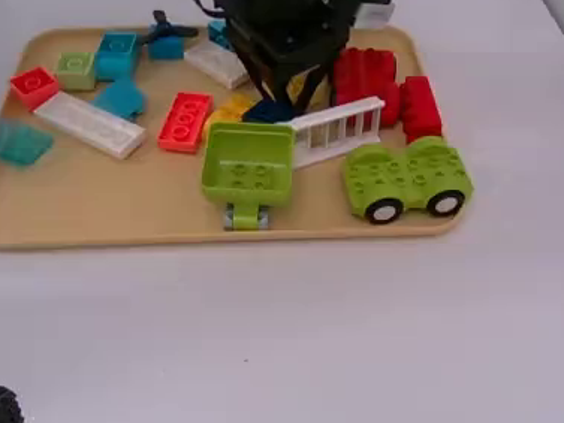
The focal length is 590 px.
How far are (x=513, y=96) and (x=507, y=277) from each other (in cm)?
21.3

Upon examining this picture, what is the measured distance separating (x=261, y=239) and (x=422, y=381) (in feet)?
0.500

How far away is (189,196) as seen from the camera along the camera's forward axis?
46.2cm

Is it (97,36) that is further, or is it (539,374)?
(97,36)

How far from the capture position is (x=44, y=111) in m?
0.504

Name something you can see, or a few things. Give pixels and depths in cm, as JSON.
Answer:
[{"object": "wooden tray", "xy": [118, 229], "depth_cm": 44.1}]

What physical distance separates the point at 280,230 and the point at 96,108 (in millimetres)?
199

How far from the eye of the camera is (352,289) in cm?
41.4

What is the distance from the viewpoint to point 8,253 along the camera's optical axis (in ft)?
1.407

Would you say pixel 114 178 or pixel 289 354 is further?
pixel 114 178

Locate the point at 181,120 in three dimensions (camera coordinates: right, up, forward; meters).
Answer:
(-0.085, 0.078, 0.504)

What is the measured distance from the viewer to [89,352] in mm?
381

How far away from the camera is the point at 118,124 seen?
493 mm

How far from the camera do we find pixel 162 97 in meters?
0.537

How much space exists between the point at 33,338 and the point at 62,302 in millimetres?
30

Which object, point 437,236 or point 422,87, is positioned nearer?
point 437,236

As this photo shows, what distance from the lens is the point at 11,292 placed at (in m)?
0.409

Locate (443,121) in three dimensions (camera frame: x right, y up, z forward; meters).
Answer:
(0.146, 0.081, 0.526)
